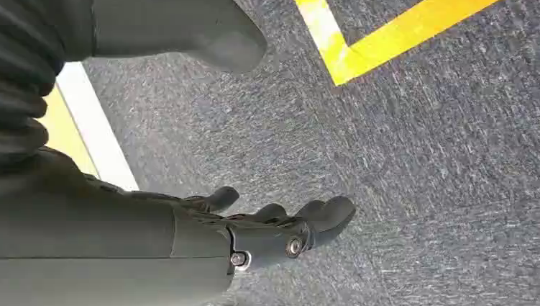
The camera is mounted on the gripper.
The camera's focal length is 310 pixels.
I'd like the distance from the camera to the spot at (399, 11). Answer in mm. -> 532 mm
I'd like the distance from the camera to the spot at (520, 264). Answer in mm. -> 531 mm
I'd like the distance from the camera to the spot at (500, 156). Answer in mm. -> 503 mm
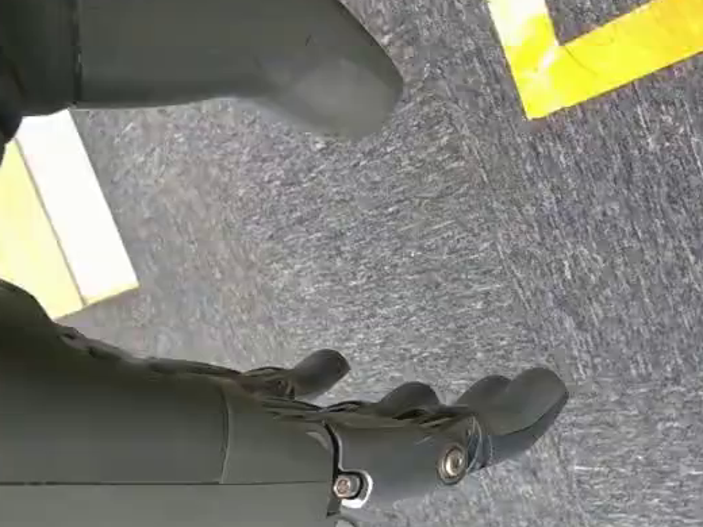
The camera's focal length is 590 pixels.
I'd like the distance from the camera to the spot at (617, 143). Answer in mm. -> 567 mm
I'd like the distance from the camera to the spot at (184, 353). Answer in mm. -> 1344 mm
I'd like the distance from the camera to the spot at (659, 185). Answer in mm. -> 550 mm
